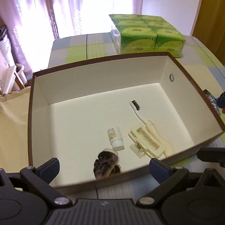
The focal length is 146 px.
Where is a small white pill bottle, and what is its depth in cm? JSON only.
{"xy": [116, 135], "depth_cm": 30.1}
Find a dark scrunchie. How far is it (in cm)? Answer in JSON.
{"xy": [106, 163], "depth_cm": 26.1}
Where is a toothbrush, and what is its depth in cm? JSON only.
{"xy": [143, 118], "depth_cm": 34.5}
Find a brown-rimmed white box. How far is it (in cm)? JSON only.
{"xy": [88, 81], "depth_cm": 34.7}
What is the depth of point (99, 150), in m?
0.31
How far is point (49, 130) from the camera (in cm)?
32.7
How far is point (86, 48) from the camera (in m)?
0.51
